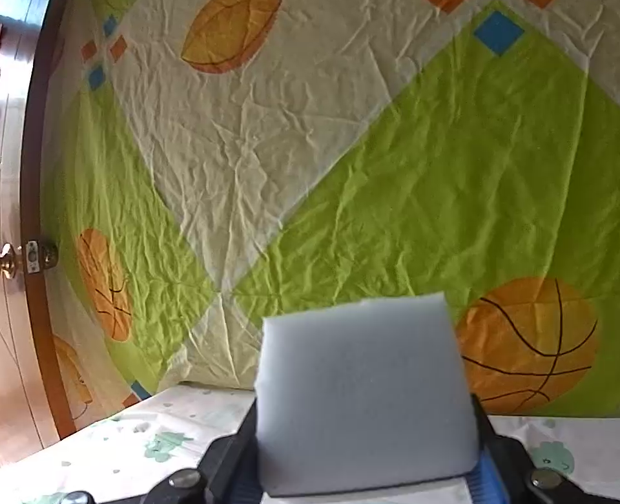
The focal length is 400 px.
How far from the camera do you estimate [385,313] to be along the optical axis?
0.373 ft

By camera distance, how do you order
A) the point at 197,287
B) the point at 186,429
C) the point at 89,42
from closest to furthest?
the point at 186,429, the point at 197,287, the point at 89,42

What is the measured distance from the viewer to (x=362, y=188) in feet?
1.18

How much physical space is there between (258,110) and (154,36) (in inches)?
9.49

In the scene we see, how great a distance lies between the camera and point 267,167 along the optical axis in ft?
1.31

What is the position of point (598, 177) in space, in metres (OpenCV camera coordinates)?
(0.238, -0.072, 0.265)

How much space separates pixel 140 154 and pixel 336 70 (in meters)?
0.28

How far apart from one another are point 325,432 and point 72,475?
34.3 cm

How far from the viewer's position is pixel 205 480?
7.4 cm

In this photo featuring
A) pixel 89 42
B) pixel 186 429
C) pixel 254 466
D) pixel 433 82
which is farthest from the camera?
pixel 89 42

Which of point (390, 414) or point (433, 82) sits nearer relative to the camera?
point (390, 414)

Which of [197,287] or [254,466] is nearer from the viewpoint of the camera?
[254,466]

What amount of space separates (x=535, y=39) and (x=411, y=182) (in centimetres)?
18.4

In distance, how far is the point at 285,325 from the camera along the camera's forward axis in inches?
4.59

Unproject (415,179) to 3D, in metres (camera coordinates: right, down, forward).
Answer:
(0.091, -0.065, 0.336)

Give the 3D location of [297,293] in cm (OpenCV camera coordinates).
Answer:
(-1.3, 4.2, 39.8)

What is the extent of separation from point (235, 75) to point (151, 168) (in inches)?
6.30

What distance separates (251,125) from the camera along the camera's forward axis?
1.330 feet

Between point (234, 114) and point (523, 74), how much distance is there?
0.966 ft

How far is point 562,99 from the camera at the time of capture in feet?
0.89

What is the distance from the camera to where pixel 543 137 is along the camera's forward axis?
0.28m

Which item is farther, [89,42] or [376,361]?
[89,42]

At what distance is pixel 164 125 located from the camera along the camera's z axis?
0.46 metres
